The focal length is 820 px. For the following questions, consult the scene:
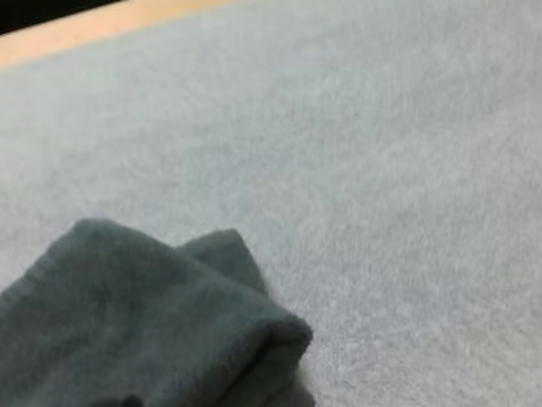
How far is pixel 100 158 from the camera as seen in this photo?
23.18 inches

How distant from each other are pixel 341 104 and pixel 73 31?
0.271 m

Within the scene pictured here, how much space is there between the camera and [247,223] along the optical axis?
1.676 feet

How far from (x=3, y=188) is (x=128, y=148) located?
87 millimetres

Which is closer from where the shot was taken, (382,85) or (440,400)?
(440,400)

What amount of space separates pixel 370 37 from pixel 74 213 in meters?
0.262

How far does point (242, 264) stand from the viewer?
1.516ft

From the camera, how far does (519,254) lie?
0.448 metres

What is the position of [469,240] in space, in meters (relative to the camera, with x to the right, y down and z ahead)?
(0.114, 0.021, 0.463)

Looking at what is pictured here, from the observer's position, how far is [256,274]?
46.0cm

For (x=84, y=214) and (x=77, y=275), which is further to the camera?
(x=84, y=214)

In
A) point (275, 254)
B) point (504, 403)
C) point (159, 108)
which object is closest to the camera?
point (504, 403)

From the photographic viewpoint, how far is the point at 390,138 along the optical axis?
545 mm

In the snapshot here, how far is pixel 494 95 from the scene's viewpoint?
558mm

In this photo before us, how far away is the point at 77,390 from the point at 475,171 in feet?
0.876

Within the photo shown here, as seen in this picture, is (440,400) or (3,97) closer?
(440,400)

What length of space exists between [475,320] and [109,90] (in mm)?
355

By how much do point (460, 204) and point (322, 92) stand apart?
0.519 feet

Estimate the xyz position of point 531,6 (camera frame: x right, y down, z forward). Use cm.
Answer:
(20.3, -15.4, 63.2)

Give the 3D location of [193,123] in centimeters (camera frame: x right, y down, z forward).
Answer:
(-5.5, -5.7, 59.9)

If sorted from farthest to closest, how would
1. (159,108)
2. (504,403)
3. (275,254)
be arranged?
(159,108) > (275,254) > (504,403)

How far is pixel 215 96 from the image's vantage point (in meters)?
0.619

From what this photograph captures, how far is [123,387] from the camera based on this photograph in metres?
0.377
